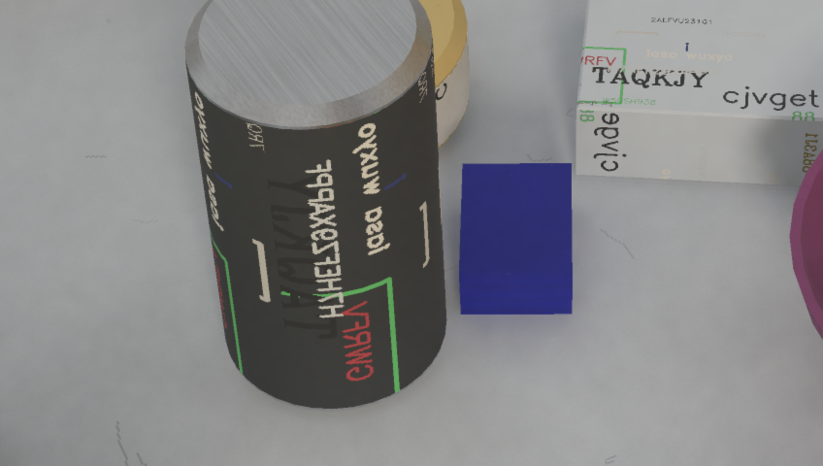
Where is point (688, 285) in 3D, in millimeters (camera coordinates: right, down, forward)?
(84, 16, 780)

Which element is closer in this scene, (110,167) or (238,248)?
(238,248)

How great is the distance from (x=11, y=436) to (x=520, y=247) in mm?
160

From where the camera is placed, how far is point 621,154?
80.6cm

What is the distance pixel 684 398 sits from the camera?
75.0 cm

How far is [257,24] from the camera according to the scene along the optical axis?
2.254 ft

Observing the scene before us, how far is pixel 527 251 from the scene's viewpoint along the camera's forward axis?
0.77m

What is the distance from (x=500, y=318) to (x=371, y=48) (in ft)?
0.42

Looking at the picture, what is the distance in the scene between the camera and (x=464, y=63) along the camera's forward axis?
2.682 ft

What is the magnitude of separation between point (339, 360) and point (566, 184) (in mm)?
101

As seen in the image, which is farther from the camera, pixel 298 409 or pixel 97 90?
pixel 97 90

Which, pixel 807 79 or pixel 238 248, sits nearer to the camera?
pixel 238 248

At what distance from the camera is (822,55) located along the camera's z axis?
80.5 centimetres

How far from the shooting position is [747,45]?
0.81 m

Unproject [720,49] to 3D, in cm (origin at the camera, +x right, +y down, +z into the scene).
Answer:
(9.7, -5.7, 80.8)

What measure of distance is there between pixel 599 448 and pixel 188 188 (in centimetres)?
16.6

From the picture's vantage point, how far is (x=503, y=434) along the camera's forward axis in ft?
2.44
